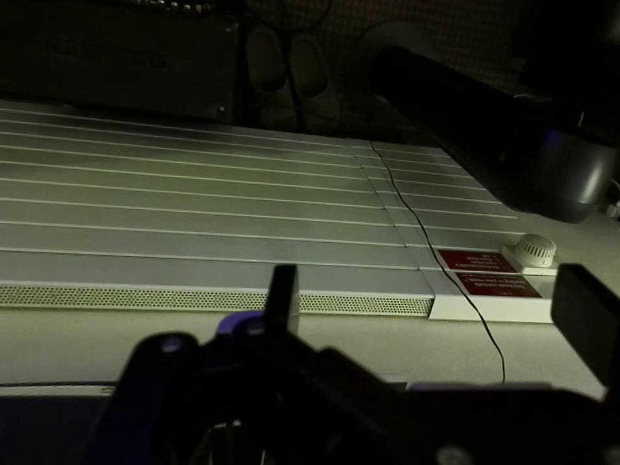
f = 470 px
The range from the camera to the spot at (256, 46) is 1318mm.
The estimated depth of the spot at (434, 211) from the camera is 988mm.
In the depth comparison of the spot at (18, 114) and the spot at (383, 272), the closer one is the spot at (383, 272).
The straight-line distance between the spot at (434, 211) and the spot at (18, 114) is 995mm.
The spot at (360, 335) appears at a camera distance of 678mm.
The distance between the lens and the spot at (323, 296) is 688mm.
